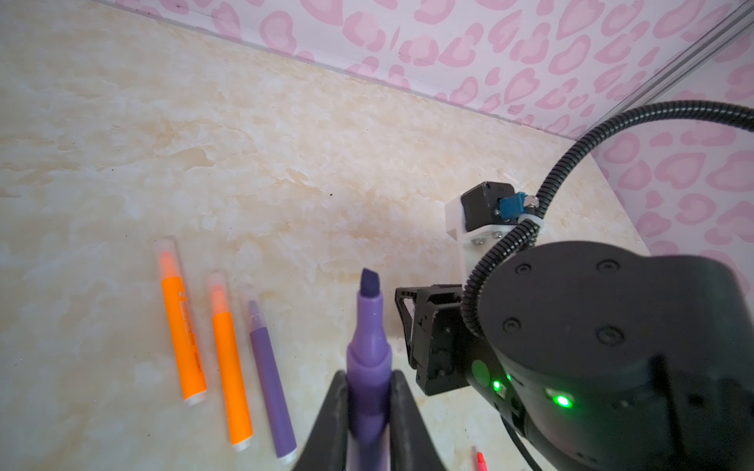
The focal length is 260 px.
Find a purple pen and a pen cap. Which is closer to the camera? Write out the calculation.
Purple pen: at (370, 354), depth ≈ 7.7 cm
Pen cap: at (249, 298), depth ≈ 25.1 cm
Depths: 7.7 < 25.1
Closer to the camera: purple pen
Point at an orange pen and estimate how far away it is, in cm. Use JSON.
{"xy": [234, 391], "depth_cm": 20.6}
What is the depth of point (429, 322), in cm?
18.4
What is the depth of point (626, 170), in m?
0.65
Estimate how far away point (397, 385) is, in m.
0.08
